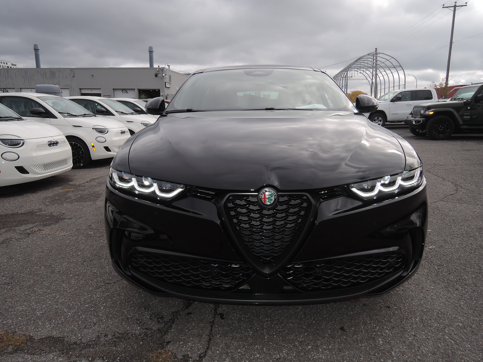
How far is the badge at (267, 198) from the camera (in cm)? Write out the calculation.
Endpoints: (257, 197), (278, 197)
Physical span: about 8.4 cm
Span in pixels = 278 - 257 = 21 px
Focal length: about 330 px
Distance from the camera = focal length * physical span / span in pixels = 330 * 8.4 / 21 = 132.0 cm
